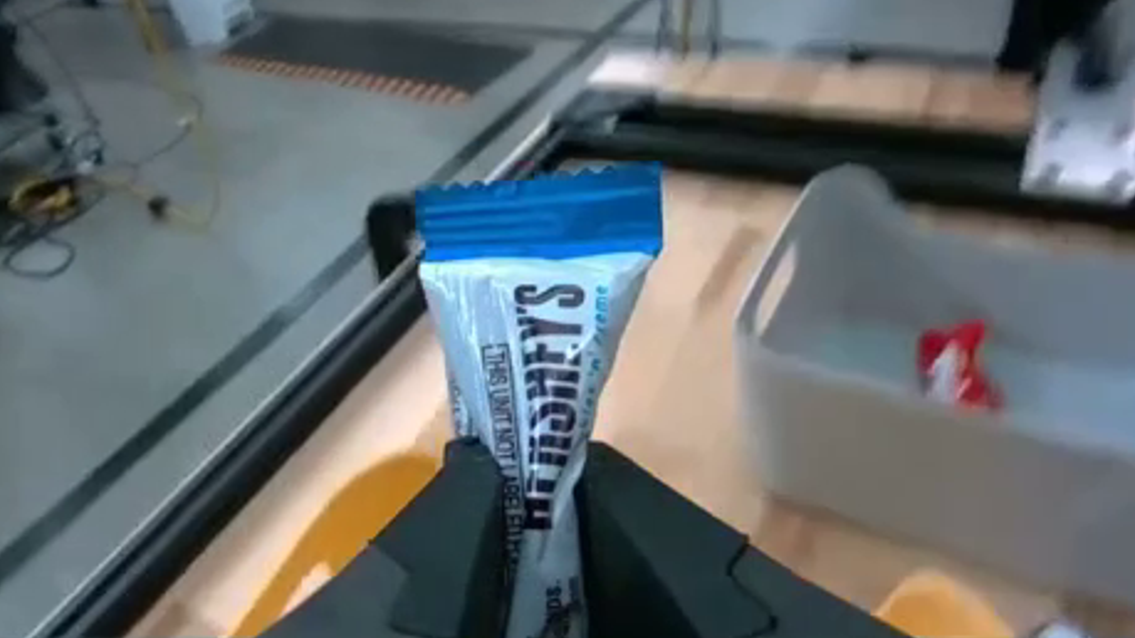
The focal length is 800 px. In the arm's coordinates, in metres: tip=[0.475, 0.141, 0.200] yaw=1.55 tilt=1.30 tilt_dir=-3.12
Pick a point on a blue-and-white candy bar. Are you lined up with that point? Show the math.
Blue-and-white candy bar: pixel (535, 354)
Spot straight below the gripper: (536, 475)
Error right in the image ≈ 0.002 m
Error up in the image ≈ 0.001 m
Image right, in the arm's axes = (cos(yaw), sin(yaw)) = (cos(1.55), sin(1.55)) = (0.021, 1.000)
Image up, in the arm's axes = (-sin(yaw), cos(yaw)) = (-1.000, 0.021)
Move = error right × image right + error up × image up = 0.002 × (0.021, 1.000) + 0.001 × (-1.000, 0.021) = (-0.001, 0.002) m
Goal = tip + move = (0.475, 0.141) + (-0.001, 0.002) = (0.474, 0.143) m
Length of the move = √((-0.001)² + 0.002²) = 0.002 m
Lined up (within 0.02 m)? 0.002 < 0.02, so yes
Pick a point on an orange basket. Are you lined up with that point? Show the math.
Orange basket: pixel (322, 532)
Spot straight below the gripper: (536, 475)
Error right in the image ≈ -0.076 m
Error up in the image ≈ 0.100 m (measured parallel to the ground, though from here the point appears below the landing spot)
Image right, in the arm's axes = (cos(yaw), sin(yaw)) = (cos(1.55), sin(1.55)) = (0.021, 1.000)
Image up, in the arm's axes = (-sin(yaw), cos(yaw)) = (-1.000, 0.021)
Move = error right × image right + error up × image up = -0.076 × (0.021, 1.000) + 0.100 × (-1.000, 0.021) = (-0.102, -0.074) m
Goal = tip + move = (0.475, 0.141) + (-0.102, -0.074) = (0.373, 0.067) m
Length of the move = √((-0.102)² + (-0.074)²) = 0.126 m
Lined up (within 0.02 m)? 0.126 ≥ 0.02, so no
